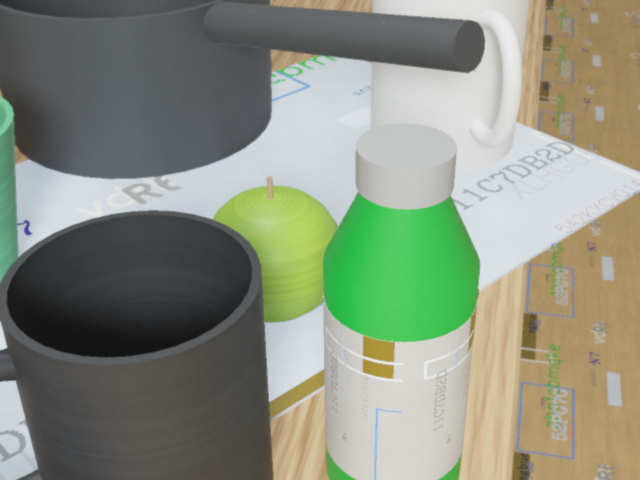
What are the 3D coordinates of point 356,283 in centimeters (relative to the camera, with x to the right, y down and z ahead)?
(1.1, 1.3, 28.4)

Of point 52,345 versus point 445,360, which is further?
point 52,345

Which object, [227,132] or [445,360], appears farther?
[227,132]

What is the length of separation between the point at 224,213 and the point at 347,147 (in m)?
0.18

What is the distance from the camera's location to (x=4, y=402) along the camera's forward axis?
381 millimetres

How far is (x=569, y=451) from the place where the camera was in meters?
1.61

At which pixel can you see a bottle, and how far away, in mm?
(399, 313), 282 mm

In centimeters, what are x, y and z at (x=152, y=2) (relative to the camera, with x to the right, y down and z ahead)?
(-11.5, -16.3, 64.4)

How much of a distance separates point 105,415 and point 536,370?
1.60 m

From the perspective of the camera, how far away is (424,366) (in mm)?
294

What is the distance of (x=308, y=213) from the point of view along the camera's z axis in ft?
1.31

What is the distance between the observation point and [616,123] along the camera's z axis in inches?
104.24

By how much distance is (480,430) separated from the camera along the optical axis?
0.37 meters

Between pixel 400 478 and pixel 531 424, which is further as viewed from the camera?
pixel 531 424

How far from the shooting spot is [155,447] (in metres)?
0.28

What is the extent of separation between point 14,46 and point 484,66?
0.25m

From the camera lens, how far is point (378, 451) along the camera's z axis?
0.32 meters

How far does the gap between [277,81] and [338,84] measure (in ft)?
0.14
